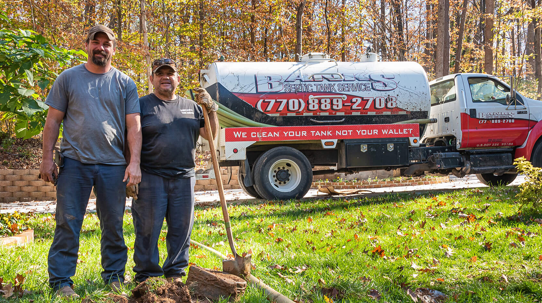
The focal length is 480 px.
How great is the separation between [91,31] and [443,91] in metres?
9.54

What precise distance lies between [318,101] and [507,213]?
4.75 metres

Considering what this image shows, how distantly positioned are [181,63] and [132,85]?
51.2ft

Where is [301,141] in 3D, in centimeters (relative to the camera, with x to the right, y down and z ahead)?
(66, -21, 1030)

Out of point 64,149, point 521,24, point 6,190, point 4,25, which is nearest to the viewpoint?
point 64,149

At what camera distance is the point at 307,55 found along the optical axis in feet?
35.4

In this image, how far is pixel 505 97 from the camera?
11.0 m

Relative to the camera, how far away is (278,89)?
10.1 m

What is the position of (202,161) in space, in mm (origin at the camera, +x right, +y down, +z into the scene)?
(-1801, 270, 12653)

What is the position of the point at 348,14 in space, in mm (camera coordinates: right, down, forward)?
(3506, -6223, 21849)

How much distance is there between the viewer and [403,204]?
8.01 metres

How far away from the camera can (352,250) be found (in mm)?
4942

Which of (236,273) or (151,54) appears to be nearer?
(236,273)

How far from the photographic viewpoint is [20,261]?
4509mm

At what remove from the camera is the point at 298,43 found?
14800 millimetres

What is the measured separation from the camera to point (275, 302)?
334 centimetres

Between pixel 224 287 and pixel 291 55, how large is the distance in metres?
16.8

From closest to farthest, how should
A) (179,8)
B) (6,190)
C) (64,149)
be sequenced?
(64,149) → (6,190) → (179,8)

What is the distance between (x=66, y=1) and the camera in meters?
14.6

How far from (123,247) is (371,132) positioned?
7511mm

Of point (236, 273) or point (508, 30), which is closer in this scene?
point (236, 273)

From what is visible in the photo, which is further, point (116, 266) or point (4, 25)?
point (4, 25)

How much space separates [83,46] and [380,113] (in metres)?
8.36
